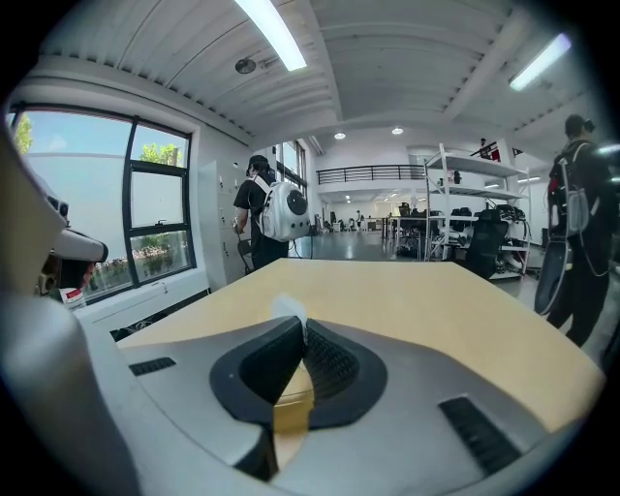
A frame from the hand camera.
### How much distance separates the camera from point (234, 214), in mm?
1861 millimetres

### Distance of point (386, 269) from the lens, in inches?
23.2 inches

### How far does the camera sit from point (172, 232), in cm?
164.7 centimetres

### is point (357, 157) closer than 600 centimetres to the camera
yes

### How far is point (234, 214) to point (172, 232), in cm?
98.1 centimetres

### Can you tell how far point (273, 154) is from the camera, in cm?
325.5 centimetres

